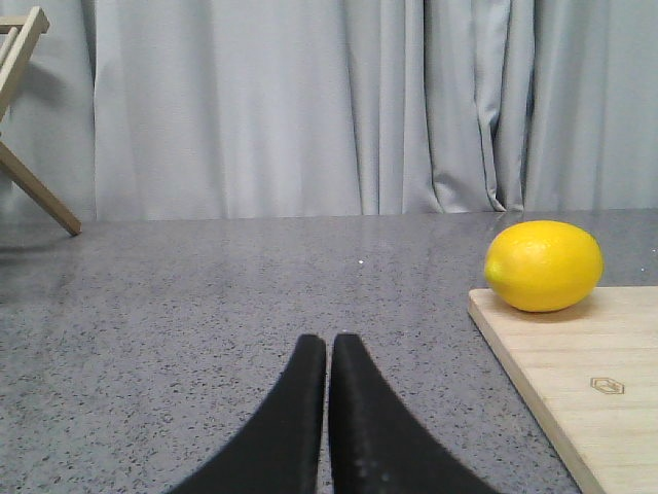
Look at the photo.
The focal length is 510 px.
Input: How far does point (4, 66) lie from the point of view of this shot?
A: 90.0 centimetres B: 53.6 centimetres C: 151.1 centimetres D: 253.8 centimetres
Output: B
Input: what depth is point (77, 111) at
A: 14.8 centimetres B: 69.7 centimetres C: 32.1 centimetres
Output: B
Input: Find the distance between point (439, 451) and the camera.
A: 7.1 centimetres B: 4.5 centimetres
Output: A
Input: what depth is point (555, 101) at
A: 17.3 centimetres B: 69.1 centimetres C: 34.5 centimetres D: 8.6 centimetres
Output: B
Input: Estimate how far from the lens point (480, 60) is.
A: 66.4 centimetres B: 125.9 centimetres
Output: A
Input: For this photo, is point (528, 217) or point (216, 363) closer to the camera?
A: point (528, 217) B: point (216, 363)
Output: B
